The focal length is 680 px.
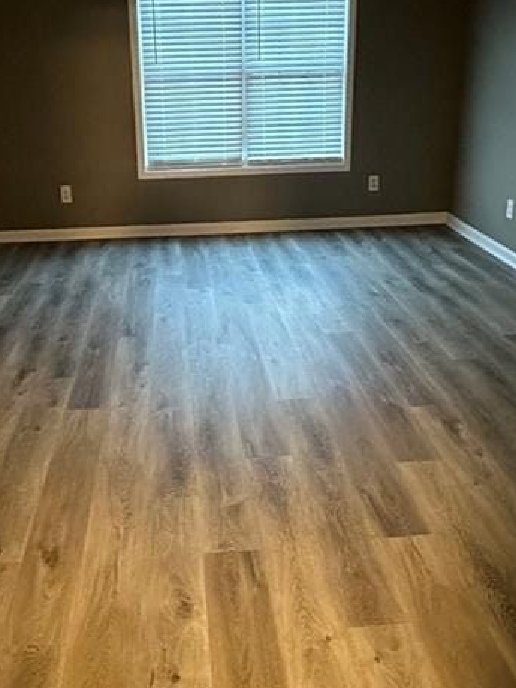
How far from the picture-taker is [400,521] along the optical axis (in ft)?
7.30

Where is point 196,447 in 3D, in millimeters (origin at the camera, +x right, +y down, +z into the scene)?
(-236, 388, 2606)

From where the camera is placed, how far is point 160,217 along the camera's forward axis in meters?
5.31

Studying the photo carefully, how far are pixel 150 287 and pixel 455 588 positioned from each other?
280 centimetres

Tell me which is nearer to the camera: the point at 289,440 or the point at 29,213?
the point at 289,440

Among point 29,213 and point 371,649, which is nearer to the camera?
point 371,649

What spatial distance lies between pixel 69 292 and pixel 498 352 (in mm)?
2516

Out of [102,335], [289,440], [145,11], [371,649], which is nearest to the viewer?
[371,649]

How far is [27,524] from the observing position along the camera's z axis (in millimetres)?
2185

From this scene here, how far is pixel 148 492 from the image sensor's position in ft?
7.73

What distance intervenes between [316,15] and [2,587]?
4.52 meters

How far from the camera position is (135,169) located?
515cm

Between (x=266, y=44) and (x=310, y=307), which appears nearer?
(x=310, y=307)

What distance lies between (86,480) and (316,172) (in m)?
3.63

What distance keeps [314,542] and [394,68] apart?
4.14 metres

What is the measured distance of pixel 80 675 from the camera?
1685mm

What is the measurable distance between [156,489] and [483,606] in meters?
1.07

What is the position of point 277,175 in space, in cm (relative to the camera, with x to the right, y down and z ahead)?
(15, -134, 530)

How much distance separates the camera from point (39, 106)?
193 inches

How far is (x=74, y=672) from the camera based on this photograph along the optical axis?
1.69 m

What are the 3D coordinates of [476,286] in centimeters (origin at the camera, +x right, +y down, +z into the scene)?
(135, -37, 429)

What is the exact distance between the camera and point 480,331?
3655 millimetres

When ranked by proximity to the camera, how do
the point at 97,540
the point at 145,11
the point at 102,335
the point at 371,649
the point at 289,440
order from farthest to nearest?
1. the point at 145,11
2. the point at 102,335
3. the point at 289,440
4. the point at 97,540
5. the point at 371,649
